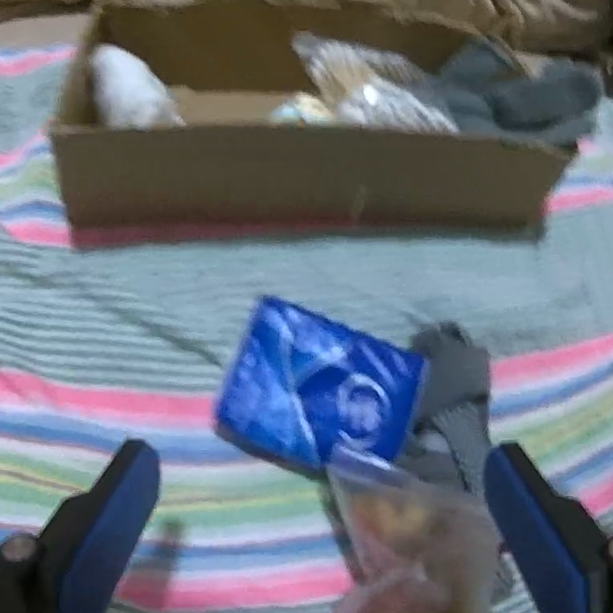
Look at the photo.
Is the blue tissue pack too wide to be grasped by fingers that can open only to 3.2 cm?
Yes.

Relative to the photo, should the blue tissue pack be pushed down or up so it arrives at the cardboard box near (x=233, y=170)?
up

